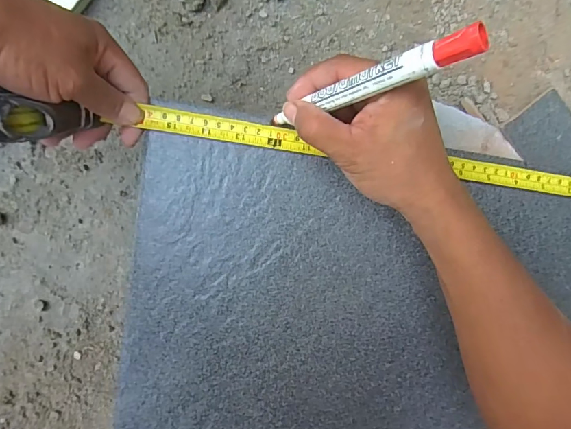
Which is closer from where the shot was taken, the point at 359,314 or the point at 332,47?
the point at 359,314

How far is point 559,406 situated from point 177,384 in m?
0.269

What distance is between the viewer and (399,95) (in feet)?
0.780

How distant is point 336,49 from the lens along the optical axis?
407 millimetres

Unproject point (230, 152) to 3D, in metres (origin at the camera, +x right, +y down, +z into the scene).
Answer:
(-0.041, -0.047, 0.310)

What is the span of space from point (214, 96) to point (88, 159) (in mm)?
136

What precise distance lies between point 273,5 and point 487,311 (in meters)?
0.341

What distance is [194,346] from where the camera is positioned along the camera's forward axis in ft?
1.050

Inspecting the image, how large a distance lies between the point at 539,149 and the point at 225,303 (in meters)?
0.353

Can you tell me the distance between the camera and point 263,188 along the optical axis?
31.4 centimetres

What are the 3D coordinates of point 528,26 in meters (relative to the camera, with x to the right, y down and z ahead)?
(0.256, -0.197, 0.408)

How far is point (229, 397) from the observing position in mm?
326

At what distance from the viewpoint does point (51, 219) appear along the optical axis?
40.0cm

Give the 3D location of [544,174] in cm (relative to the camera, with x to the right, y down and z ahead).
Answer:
(22.3, -3.4, 33.1)

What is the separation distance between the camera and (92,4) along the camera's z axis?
0.386 metres

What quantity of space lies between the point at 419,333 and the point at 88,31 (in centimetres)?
32.9

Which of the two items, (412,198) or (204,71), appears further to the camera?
(204,71)

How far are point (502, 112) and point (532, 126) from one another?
0.114 feet

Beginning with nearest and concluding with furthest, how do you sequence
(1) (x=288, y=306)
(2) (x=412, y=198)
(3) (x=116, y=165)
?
(2) (x=412, y=198) < (1) (x=288, y=306) < (3) (x=116, y=165)

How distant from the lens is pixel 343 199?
32.0cm

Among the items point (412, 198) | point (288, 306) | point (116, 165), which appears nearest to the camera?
point (412, 198)

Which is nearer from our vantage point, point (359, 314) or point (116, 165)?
point (359, 314)

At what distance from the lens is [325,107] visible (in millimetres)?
258
